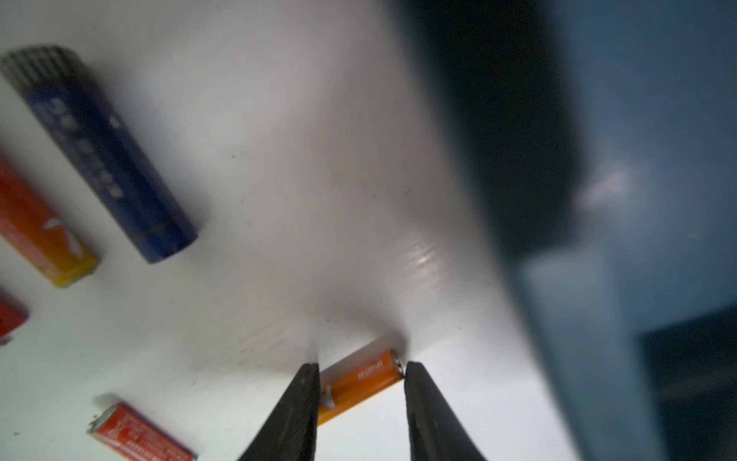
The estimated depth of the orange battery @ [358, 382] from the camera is 4 inches.
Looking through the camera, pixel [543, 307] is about 4 inches away.
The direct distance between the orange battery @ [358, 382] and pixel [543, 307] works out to 3 inches.
